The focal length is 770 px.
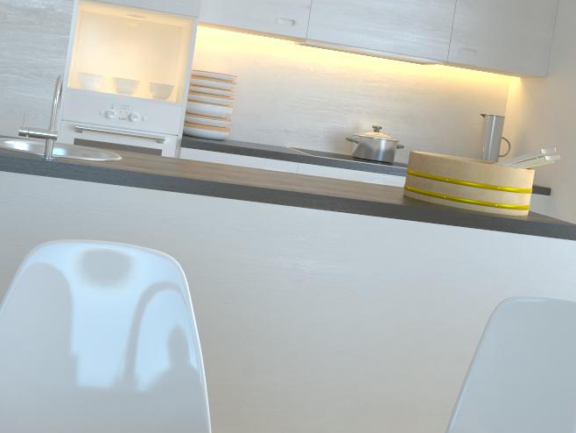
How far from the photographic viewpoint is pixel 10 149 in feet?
6.60

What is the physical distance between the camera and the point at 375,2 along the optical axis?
407 cm

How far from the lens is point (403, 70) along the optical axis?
15.0 feet

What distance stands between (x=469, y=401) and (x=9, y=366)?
0.76m

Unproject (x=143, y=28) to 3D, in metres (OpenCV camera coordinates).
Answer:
(-0.80, -1.04, 4.17)

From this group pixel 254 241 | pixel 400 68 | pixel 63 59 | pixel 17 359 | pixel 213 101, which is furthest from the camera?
pixel 400 68

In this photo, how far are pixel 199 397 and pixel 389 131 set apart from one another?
139 inches

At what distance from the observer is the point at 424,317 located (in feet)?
7.23

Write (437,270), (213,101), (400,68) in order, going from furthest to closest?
(400,68)
(213,101)
(437,270)

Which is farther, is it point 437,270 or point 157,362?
point 437,270

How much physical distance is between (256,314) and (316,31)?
2304mm

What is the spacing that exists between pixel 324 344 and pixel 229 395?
284 mm

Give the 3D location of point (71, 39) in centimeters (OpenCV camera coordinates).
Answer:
(-103, -83, 356)

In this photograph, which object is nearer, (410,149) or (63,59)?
(63,59)

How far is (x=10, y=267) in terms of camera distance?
1.91 m

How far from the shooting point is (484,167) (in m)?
2.27

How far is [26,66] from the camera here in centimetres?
351

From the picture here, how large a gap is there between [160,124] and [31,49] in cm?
71

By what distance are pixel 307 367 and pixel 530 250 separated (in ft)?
2.32

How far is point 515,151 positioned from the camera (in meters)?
4.64

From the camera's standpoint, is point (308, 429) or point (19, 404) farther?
point (308, 429)

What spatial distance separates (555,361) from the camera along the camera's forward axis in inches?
55.6

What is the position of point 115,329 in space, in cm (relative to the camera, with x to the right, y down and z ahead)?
(-28, 18, 128)
